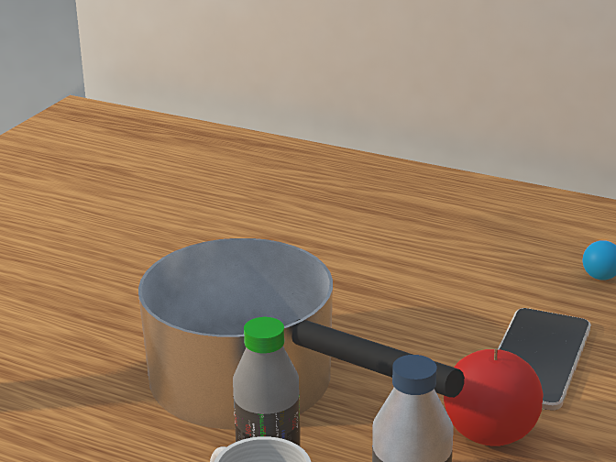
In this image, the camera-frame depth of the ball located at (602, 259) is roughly 1.3 m.
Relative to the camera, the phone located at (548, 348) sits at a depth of 1.2 m.
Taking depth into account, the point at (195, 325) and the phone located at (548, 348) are 0.3 m apart.
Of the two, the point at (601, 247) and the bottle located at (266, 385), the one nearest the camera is the bottle located at (266, 385).
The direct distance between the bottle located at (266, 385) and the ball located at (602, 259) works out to 0.5 m.
